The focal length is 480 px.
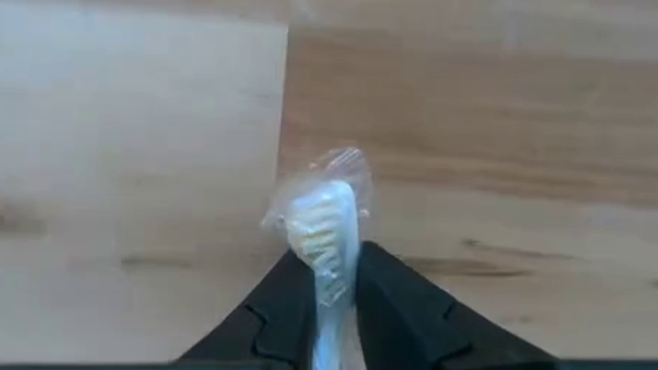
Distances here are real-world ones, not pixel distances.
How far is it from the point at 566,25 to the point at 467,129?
0.090 ft

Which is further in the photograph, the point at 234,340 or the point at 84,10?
the point at 84,10

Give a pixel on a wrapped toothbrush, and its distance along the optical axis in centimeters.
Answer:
[320,231], 10.2 centimeters

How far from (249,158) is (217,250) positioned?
0.076 ft

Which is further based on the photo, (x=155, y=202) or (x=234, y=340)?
(x=155, y=202)

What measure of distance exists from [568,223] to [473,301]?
0.027 metres

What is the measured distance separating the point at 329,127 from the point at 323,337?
4.5 cm

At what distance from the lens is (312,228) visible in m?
0.102

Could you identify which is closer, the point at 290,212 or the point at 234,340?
the point at 234,340

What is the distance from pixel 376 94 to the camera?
10.0cm

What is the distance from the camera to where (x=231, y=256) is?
108 mm

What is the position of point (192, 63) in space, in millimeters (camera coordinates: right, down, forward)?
(-29, -26, 98)

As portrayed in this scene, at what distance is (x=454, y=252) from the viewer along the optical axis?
0.108m

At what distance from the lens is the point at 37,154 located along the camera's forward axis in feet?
0.338

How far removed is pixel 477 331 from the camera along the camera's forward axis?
6.7 cm

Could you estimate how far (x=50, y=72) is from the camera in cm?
9.9

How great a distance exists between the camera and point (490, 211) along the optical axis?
0.105m

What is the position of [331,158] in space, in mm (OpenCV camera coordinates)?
(0, -6, 103)
